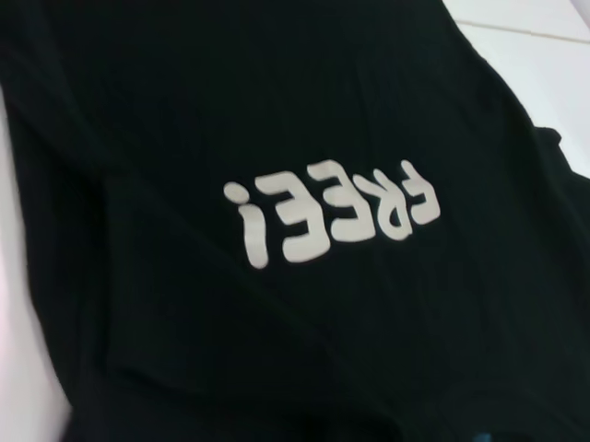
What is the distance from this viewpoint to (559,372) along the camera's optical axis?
384 millimetres

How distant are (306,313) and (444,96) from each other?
27.5cm

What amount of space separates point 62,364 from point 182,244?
0.072m

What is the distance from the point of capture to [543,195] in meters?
0.471

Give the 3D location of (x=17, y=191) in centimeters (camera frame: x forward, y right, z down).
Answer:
(23.0, -11.0, -1.3)

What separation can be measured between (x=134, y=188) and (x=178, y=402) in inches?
3.74

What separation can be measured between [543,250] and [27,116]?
14.92 inches

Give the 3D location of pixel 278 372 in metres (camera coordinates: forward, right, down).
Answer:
(0.252, -0.005, 0.066)

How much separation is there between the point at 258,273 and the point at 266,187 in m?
0.055

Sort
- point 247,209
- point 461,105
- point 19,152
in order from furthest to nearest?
point 461,105 > point 247,209 > point 19,152

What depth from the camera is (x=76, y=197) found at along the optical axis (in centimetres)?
23.6

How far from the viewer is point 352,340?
0.961ft

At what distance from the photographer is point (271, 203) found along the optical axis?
1.000 feet

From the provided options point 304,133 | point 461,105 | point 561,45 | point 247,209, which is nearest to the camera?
point 247,209

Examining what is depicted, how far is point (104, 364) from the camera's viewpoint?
0.698ft

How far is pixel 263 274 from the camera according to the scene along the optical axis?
0.279 meters

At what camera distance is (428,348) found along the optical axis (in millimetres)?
322

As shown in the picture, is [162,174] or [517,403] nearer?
[162,174]

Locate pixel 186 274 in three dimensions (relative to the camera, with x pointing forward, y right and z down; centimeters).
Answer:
(24.8, -4.5, 2.2)

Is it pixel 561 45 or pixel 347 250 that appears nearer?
pixel 347 250

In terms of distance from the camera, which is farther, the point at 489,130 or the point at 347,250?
the point at 489,130

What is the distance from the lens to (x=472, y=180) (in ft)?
1.438

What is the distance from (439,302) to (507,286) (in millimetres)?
79
